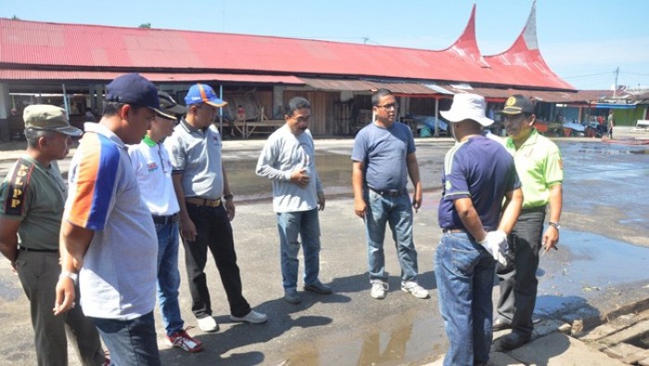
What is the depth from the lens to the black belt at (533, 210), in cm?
359.2
